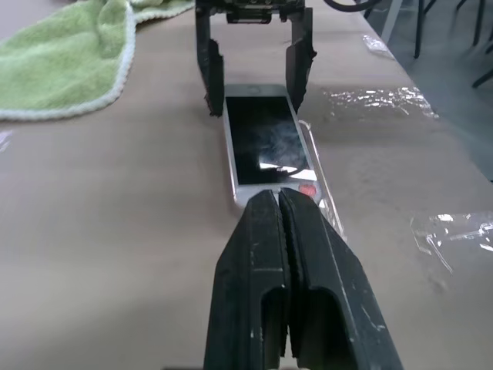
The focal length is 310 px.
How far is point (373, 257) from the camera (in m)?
0.16
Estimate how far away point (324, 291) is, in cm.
5.9
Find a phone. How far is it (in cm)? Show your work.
Pixel: (269, 158)
Edge pixels: (227, 150), (303, 140)
Size in the image = sqrt((303 - 227)^2 + (150 - 140)^2) = 77 px
Physical size: about 5.1 cm
Depth = focal length * physical size / size in the image = 310 * 5.1 / 77 = 20.5 cm
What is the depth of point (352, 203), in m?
0.19
